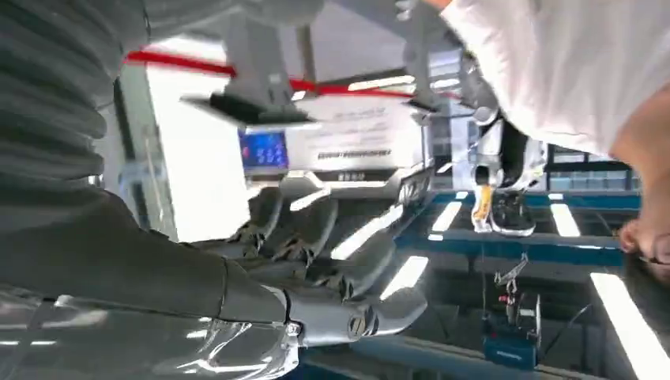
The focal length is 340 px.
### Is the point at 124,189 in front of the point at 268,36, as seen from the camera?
No.

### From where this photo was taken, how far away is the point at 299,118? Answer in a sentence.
I'd estimate 130 centimetres.

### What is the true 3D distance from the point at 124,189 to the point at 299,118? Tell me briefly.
About 282 centimetres apart.

